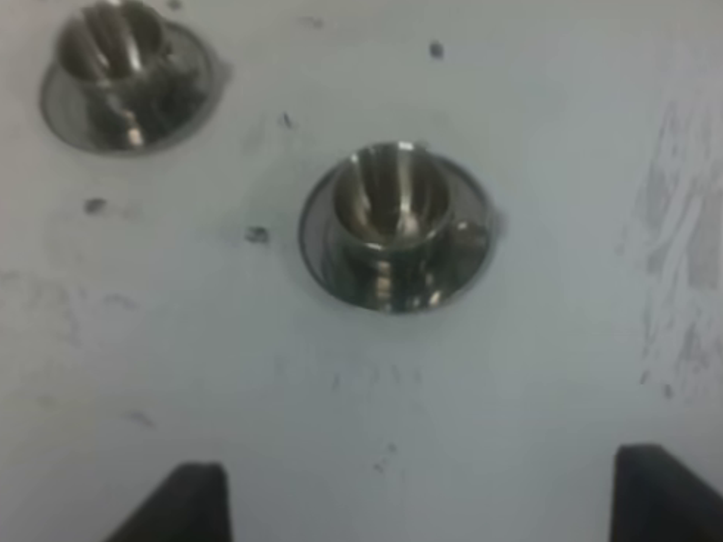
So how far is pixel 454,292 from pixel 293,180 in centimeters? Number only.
10.8

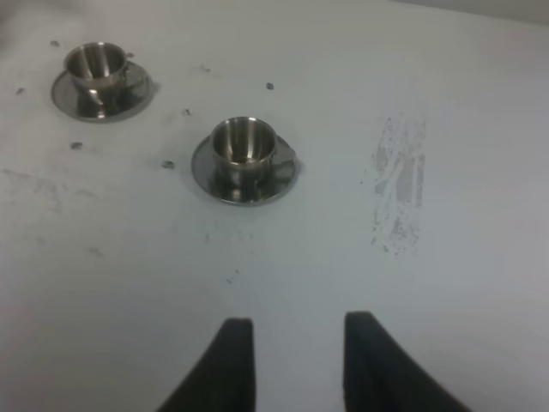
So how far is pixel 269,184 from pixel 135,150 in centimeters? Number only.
13.5

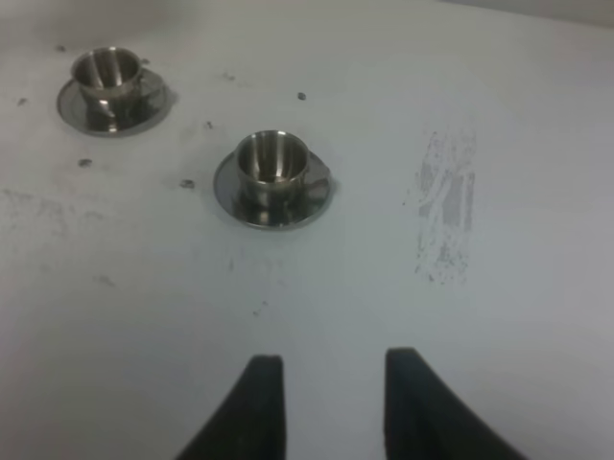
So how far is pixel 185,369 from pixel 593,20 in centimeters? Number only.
58.9

